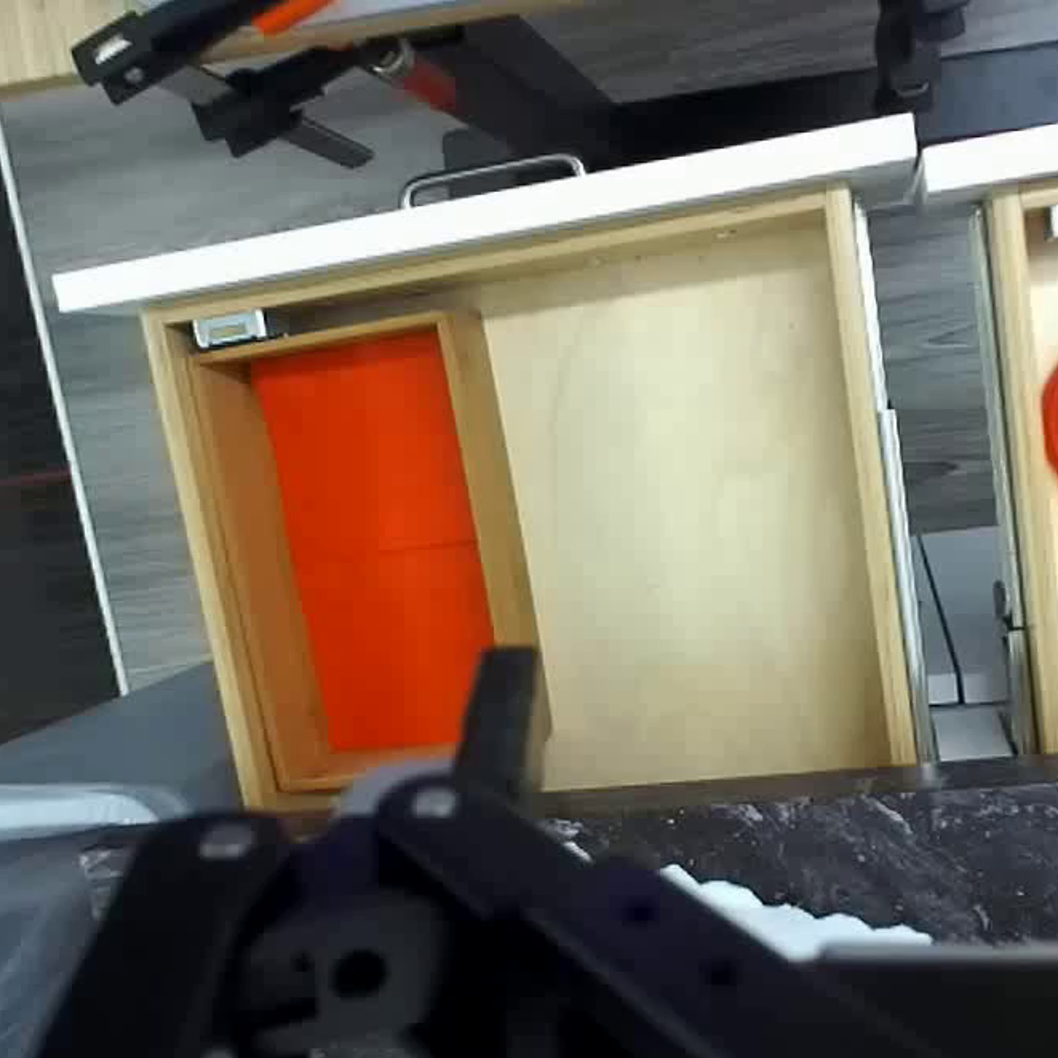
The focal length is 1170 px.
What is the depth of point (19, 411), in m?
1.585
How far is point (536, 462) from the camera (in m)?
0.697
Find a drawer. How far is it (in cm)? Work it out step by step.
Position in the image: (644, 425)
Opposite edges: (193, 559), (897, 458)
Size in the image = sqrt((897 - 193)**2 + (559 - 458)**2) = 711 px
Physical size ~ 38.8 cm
Distance from the camera = focal length * physical size / size in the image = 1170 * 38.8 / 711 = 63.8 cm
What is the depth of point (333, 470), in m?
0.702
